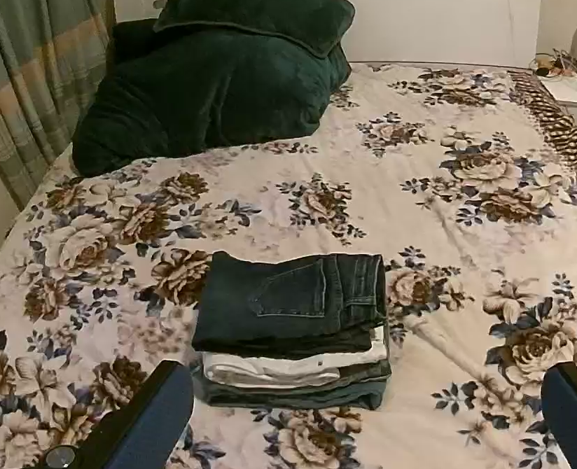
[request] Which of these two is further from the camera: the point at (468, 128), the point at (89, 14)?
[reply] The point at (89, 14)
[request] Find the depth of the point at (507, 155). [mm]
[reply] Around 1130 mm
[request] Could you estimate how far the point at (22, 275) is from the camera (mm)?
[reply] Around 1009 mm
[request] Guess how far the point at (323, 203) is from the lens. [mm]
[reply] Around 1068 mm
